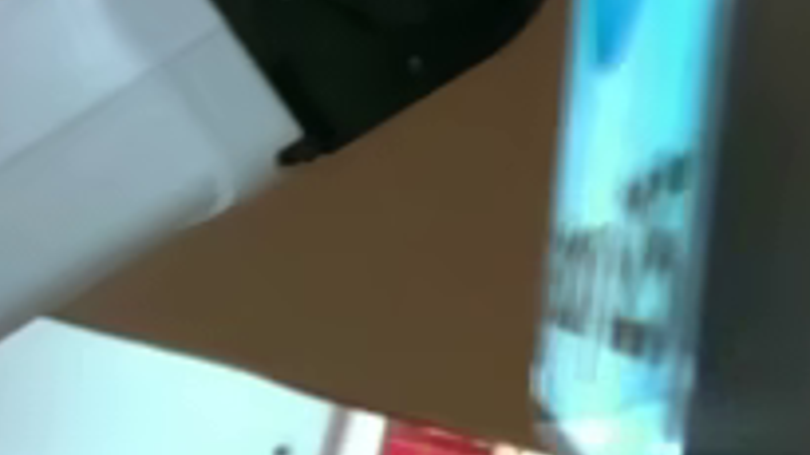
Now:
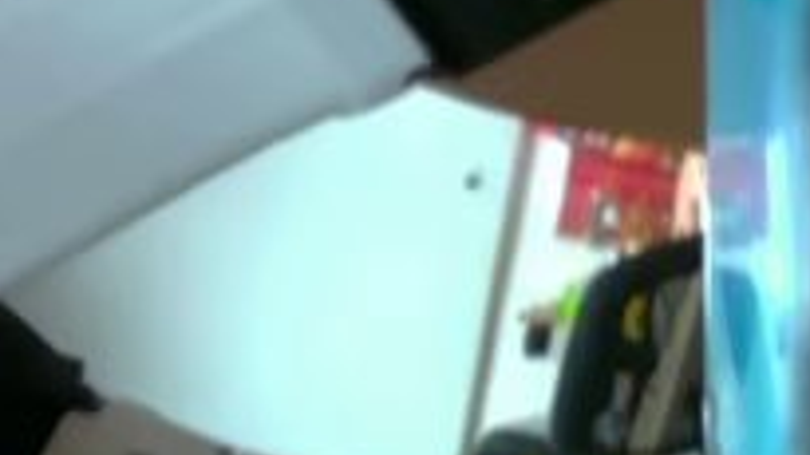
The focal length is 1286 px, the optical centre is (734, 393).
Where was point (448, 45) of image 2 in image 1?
moved
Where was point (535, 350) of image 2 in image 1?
out of view
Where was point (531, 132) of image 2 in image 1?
[344, 411]
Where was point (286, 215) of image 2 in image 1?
out of view
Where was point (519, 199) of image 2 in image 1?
out of view
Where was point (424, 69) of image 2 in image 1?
moved
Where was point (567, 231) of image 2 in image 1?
out of view
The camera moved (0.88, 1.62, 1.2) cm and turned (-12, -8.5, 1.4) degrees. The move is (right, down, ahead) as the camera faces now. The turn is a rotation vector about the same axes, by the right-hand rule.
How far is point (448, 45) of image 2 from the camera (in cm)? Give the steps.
Match in image 1: it moved, so can't triangulate
Estimated depth ≈ 22.4 cm
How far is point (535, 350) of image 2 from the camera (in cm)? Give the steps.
Match in image 1: out of view, so can't triangulate
Estimated depth ≈ 251.0 cm
